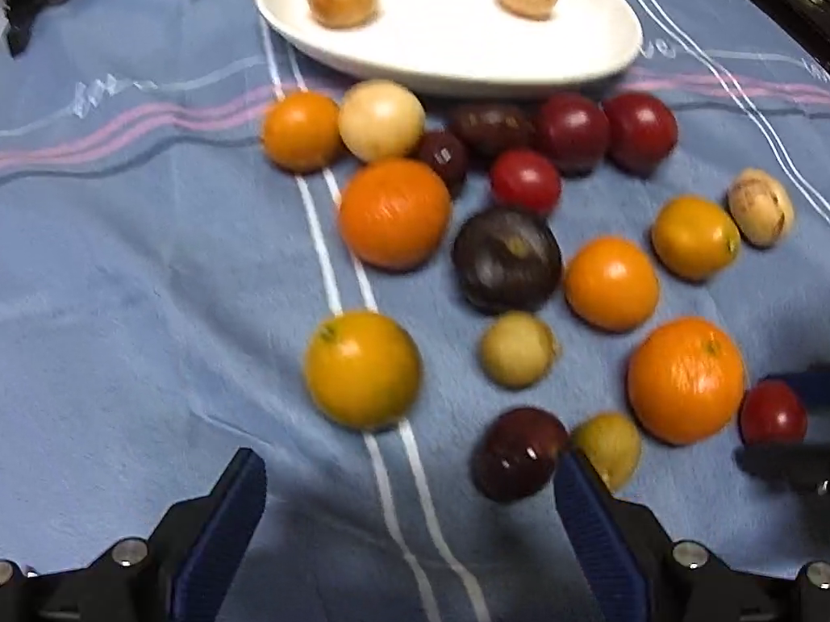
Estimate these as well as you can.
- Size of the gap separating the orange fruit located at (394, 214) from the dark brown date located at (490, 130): 3 centimeters
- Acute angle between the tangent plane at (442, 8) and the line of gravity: 88 degrees
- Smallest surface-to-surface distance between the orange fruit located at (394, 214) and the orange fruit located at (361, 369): 3 centimeters
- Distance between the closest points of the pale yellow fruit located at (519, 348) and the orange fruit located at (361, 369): 2 centimeters
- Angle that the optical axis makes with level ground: 61 degrees
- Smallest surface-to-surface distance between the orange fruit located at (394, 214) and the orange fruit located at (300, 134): 3 centimeters
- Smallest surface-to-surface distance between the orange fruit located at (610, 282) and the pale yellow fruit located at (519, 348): 2 centimeters
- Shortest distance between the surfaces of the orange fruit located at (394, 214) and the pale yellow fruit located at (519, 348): 4 centimeters
